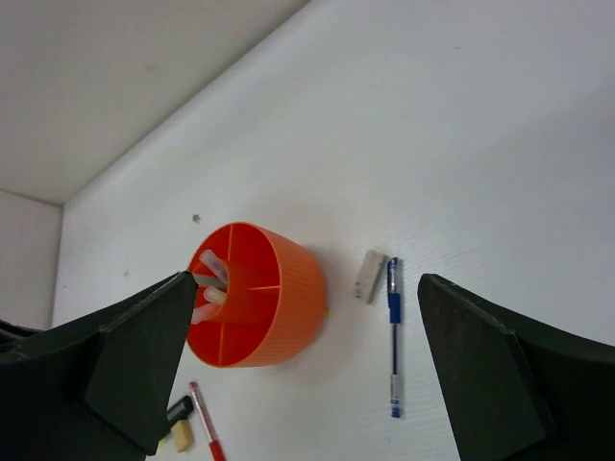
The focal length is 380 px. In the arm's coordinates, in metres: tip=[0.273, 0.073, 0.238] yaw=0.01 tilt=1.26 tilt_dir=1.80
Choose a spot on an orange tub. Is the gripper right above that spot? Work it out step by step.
Orange tub: at (281, 327)
Going straight down, the gripper lands at: (465, 325)
Offset right in the picture: about -0.141 m
Offset up in the picture: about 0.001 m
Picture right, in the arm's axes = (cos(yaw), sin(yaw)) = (cos(0.01), sin(0.01)) = (1.000, 0.010)
Picture up, in the arm's axes = (-sin(yaw), cos(yaw)) = (-0.010, 1.000)
Move = offset right * picture right + offset up * picture up = -0.141 * (1.000, 0.010) + 0.001 * (-0.010, 1.000) = (-0.141, 0.000) m
New position = tip + move = (0.273, 0.073) + (-0.141, 0.000) = (0.132, 0.073) m
Distance to move = sqrt((-0.141)^2 + 0.000^2) = 0.141 m
Lined up (within 0.02 m)? 0.141 >= 0.02, so no
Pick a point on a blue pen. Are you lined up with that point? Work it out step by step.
Blue pen: at (394, 264)
Going straight down, the gripper lands at: (465, 325)
Offset right in the picture: about -0.058 m
Offset up in the picture: about 0.063 m
Picture right, in the arm's axes = (cos(yaw), sin(yaw)) = (cos(0.01), sin(0.01)) = (1.000, 0.010)
Picture up, in the arm's axes = (-sin(yaw), cos(yaw)) = (-0.010, 1.000)
Move = offset right * picture right + offset up * picture up = -0.058 * (1.000, 0.010) + 0.063 * (-0.010, 1.000) = (-0.059, 0.062) m
New position = tip + move = (0.273, 0.073) + (-0.059, 0.062) = (0.214, 0.135) m
Distance to move = sqrt((-0.059)^2 + 0.062^2) = 0.086 m
Lined up (within 0.02 m)? 0.086 >= 0.02, so no
